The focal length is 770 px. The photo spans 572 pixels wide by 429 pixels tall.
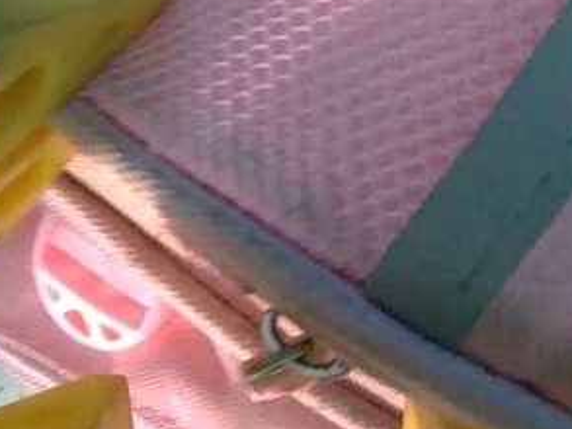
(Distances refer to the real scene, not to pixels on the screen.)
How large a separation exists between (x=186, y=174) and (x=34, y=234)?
77mm

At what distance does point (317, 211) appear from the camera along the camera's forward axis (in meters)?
0.073

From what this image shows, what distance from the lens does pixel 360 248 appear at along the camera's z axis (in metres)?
0.072

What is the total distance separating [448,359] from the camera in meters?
0.073

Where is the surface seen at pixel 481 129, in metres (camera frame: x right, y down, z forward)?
(0.018, -0.008, 0.069)

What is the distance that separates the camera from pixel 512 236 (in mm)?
71

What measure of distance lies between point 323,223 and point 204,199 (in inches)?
0.47

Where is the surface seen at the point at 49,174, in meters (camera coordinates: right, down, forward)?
(-0.028, -0.005, 0.090)

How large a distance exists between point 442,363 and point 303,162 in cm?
2.2

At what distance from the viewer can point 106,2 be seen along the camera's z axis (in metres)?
0.066

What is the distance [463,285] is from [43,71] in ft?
0.138

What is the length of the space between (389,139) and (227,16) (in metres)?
0.021

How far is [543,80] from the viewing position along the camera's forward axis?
70 mm

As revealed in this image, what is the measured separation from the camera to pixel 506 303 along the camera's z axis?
7.2cm

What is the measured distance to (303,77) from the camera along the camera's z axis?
0.073 meters

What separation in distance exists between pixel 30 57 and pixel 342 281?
0.034m

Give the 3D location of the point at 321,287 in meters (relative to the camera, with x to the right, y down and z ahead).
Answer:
(0.003, 0.007, 0.073)

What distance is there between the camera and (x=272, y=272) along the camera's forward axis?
0.074 m
